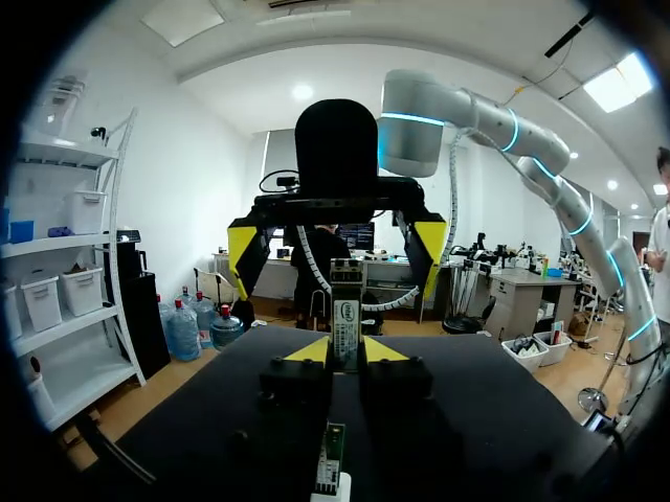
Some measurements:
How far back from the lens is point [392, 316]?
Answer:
Point [392, 316] sits about 278 cm away.
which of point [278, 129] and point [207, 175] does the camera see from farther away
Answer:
Point [278, 129] is further away.
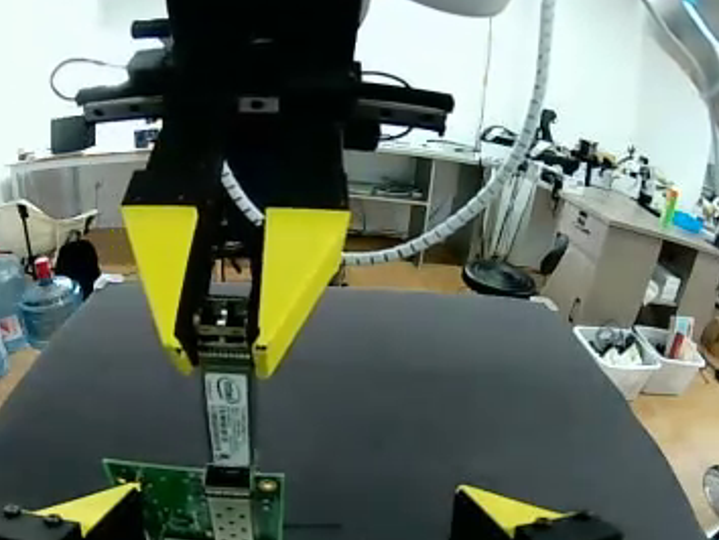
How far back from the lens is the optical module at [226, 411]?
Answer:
The optical module at [226, 411] sits about 12 cm away.
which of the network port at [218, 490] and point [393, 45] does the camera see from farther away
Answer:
Point [393, 45] is further away.
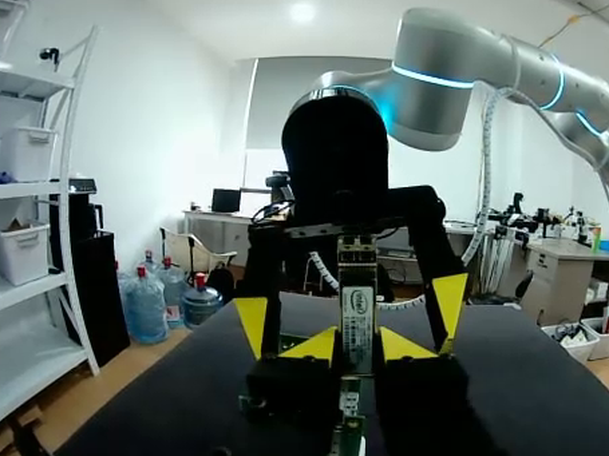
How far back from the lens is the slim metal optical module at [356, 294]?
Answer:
The slim metal optical module at [356, 294] sits about 11 cm away.
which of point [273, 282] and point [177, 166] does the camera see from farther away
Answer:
Point [177, 166] is further away.
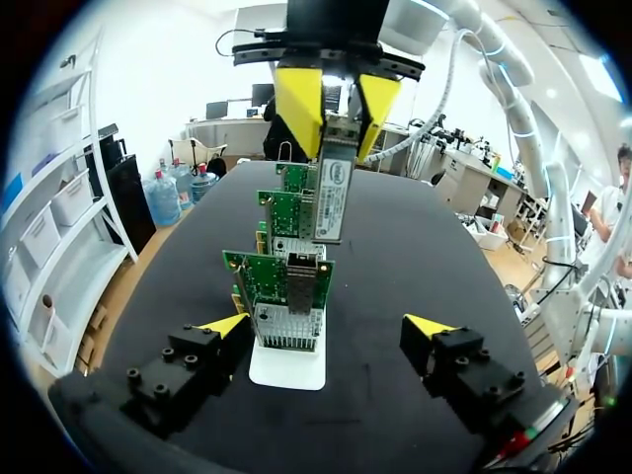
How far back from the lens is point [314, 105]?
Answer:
Point [314, 105] sits about 6 cm away.
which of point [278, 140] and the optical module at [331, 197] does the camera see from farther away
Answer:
Point [278, 140] is further away.
